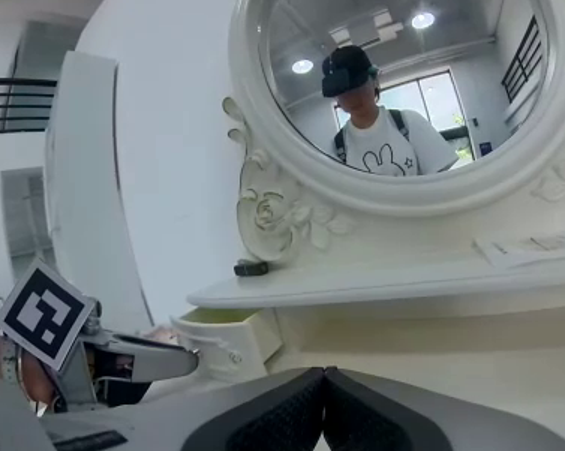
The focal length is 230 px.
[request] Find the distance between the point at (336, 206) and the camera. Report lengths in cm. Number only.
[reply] 30.8
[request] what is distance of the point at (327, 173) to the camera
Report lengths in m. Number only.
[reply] 0.296
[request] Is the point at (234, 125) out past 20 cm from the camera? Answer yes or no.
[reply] Yes
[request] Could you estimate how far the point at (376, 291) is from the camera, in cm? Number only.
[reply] 17.3
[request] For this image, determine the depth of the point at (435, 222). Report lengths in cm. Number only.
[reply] 23.2
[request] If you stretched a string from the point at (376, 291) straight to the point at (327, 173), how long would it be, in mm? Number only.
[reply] 177
